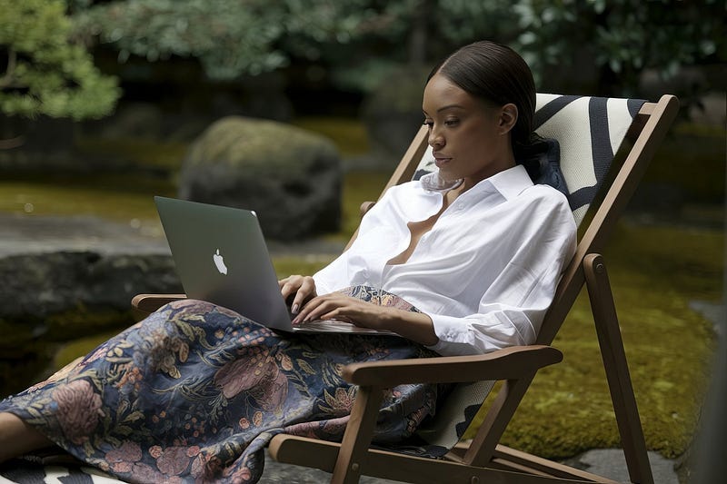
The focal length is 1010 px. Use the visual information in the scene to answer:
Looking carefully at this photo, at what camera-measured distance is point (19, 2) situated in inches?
250

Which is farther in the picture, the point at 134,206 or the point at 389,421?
the point at 134,206

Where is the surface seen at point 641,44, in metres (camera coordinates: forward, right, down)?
(5.54, 1.52, -1.08)

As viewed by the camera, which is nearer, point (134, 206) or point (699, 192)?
point (134, 206)

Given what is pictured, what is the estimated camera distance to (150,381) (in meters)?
2.10

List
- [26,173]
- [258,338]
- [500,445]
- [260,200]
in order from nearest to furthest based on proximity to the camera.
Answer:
[258,338] < [500,445] < [260,200] < [26,173]

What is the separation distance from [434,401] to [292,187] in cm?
426

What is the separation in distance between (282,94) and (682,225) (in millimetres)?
5221

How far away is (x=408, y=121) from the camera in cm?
1001

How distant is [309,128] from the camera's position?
1268cm

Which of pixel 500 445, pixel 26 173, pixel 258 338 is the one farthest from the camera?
pixel 26 173

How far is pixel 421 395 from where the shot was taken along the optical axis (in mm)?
2357

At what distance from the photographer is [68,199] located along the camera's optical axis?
7039 millimetres

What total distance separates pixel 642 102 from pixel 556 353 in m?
0.74

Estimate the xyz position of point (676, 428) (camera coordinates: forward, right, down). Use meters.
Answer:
(3.45, 1.07, 0.63)

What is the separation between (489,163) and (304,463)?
96 centimetres

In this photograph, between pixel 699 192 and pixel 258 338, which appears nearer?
pixel 258 338

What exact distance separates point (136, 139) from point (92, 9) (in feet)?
12.1

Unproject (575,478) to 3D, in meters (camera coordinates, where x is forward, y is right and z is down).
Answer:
(2.67, 0.56, 0.62)

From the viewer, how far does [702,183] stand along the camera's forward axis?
8680 mm

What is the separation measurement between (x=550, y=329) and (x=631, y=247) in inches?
186

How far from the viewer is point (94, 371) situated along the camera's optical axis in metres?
2.06

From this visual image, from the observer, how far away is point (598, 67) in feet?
21.0
